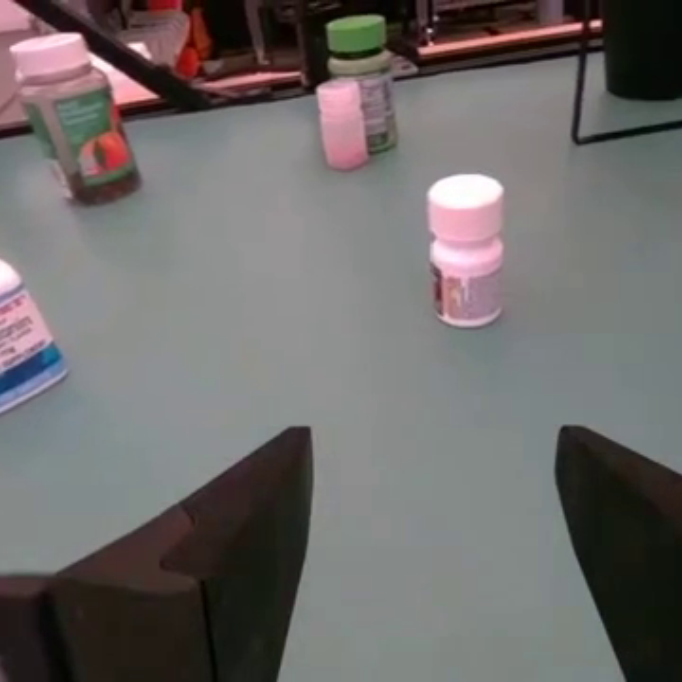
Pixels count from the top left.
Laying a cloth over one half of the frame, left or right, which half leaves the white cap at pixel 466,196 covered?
Right.
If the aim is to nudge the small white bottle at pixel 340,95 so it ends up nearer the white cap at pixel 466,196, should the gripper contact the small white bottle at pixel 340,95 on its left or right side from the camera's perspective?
Left.
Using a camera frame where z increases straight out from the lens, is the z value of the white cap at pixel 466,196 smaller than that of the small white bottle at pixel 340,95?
Yes.
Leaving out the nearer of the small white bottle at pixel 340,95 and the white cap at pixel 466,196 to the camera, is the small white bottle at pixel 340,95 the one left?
Yes.
